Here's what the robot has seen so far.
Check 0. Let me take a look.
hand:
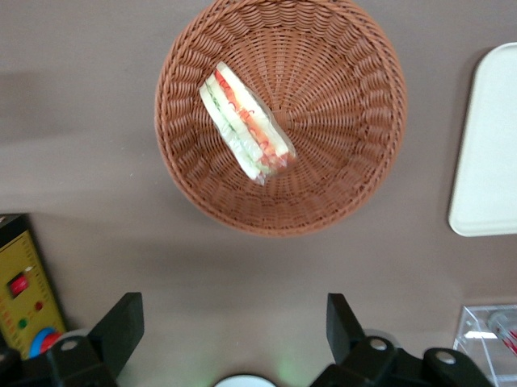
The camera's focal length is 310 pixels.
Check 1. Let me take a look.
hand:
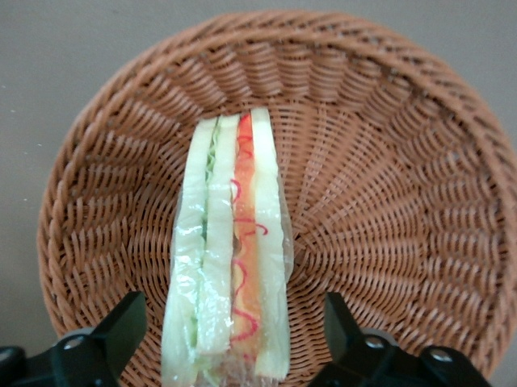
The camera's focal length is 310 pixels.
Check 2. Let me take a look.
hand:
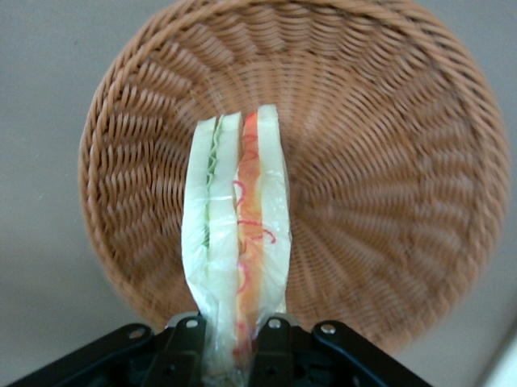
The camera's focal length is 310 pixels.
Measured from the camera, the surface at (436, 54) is 18 cm away.
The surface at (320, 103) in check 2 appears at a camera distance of 23 cm.
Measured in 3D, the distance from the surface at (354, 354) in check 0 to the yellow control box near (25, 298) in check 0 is 52 cm.
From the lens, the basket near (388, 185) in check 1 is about 22 cm away.
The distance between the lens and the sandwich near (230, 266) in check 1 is 13 cm.
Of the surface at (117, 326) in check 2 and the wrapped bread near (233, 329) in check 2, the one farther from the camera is the surface at (117, 326) in check 2.
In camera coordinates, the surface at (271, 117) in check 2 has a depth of 16 cm.
